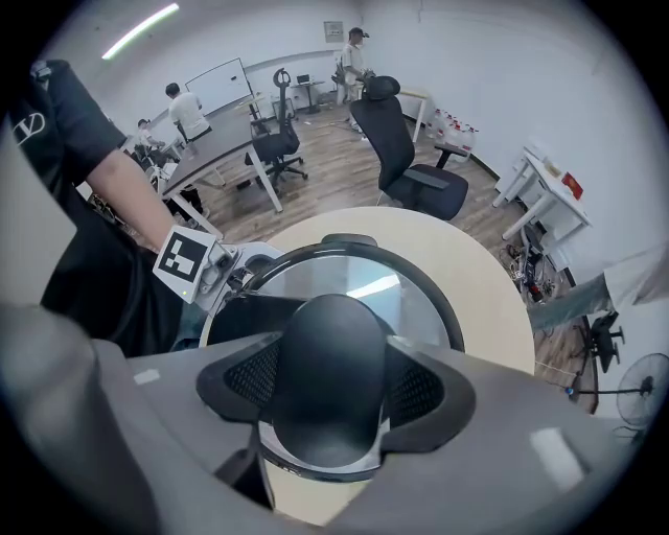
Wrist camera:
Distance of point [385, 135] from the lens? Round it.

~0.82 m

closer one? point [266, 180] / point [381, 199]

point [266, 180]

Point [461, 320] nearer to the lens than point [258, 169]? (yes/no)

yes

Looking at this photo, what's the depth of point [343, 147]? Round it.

~2.05 m

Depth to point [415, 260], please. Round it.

~0.41 m

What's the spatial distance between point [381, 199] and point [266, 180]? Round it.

~1.10 m

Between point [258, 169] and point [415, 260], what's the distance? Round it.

~1.28 m

